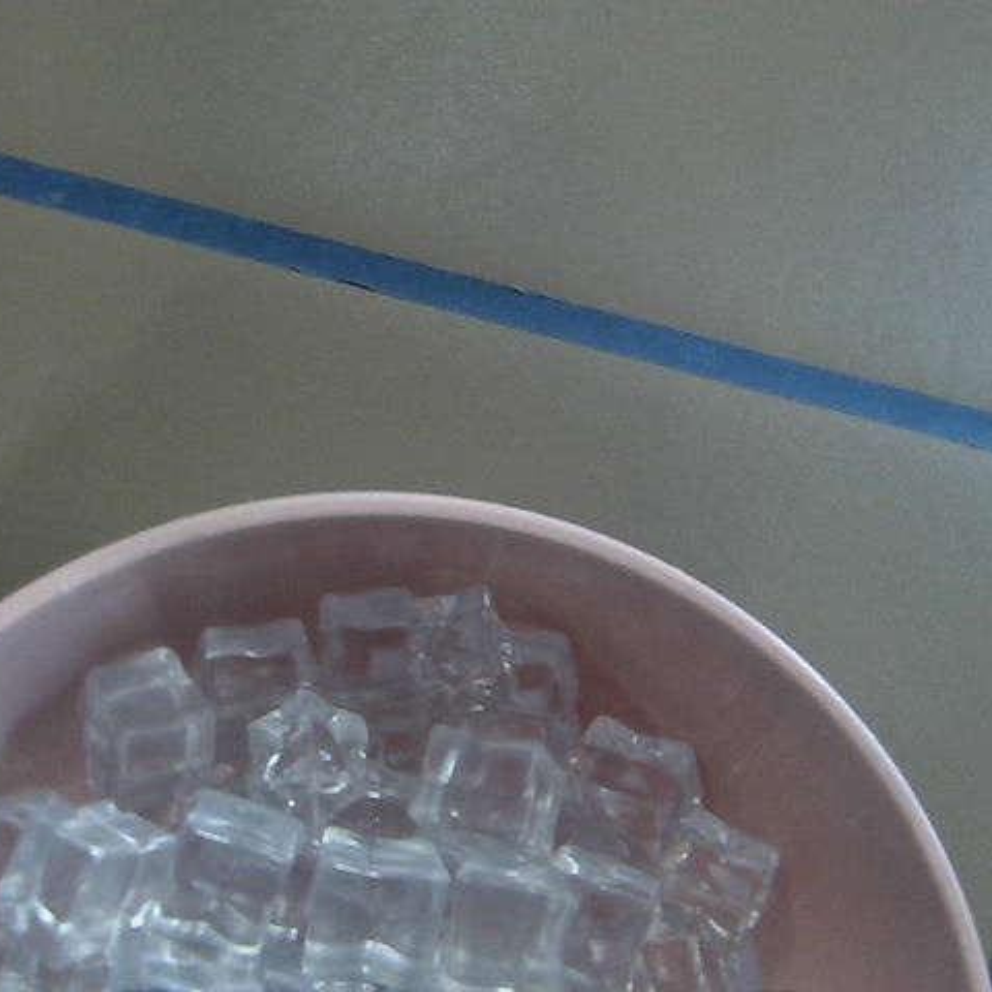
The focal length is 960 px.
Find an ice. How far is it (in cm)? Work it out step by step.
Pixel: (377, 900)
Edges: (308, 901), (441, 920)
Size in pixels = sqrt((441 - 308)^2 + (920 - 901)^2) = 134 px
Physical size: about 2.6 cm
Distance = focal length * physical size / size in pixels = 960 * 2.6 / 134 = 18.6 cm
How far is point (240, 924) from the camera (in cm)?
17.9
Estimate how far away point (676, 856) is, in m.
0.20
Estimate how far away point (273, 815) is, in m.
0.19
